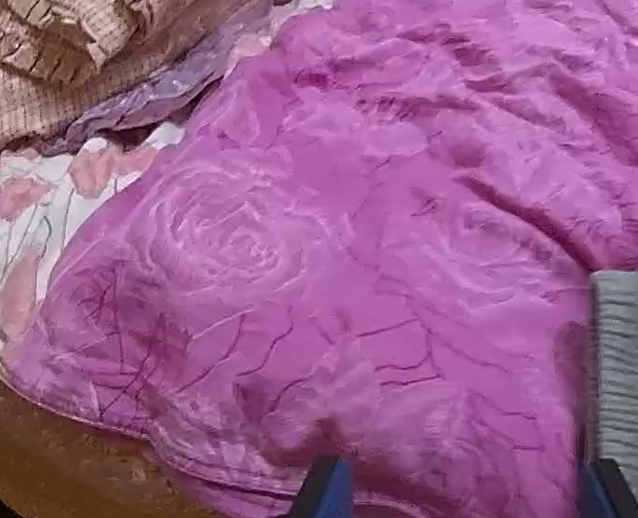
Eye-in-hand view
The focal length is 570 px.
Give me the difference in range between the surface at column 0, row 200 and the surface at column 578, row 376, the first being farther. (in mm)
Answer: 108
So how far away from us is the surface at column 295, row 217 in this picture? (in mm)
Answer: 283
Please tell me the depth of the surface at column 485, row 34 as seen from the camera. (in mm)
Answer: 422
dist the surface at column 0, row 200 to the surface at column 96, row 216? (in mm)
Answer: 97
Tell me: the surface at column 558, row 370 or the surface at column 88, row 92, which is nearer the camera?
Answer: surface at column 558, row 370
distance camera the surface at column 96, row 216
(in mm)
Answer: 283
